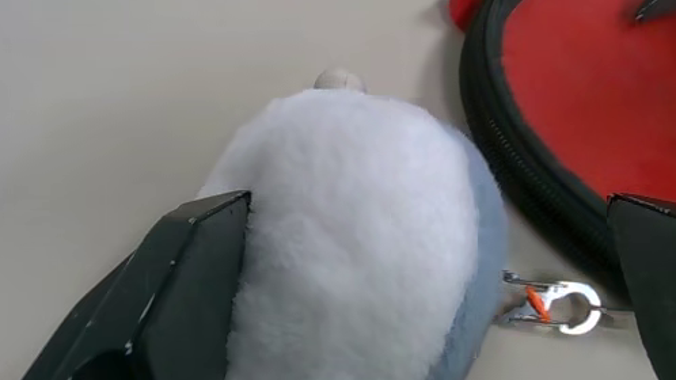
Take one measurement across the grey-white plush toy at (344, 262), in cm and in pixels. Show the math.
Actual size ≈ 4.9 cm
Edges: (245, 267), (505, 255)
Size in pixels = √((505 - 245)² + (267 - 255)²) = 260 px
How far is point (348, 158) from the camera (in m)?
0.094
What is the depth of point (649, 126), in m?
0.186
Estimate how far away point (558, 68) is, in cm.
19.4
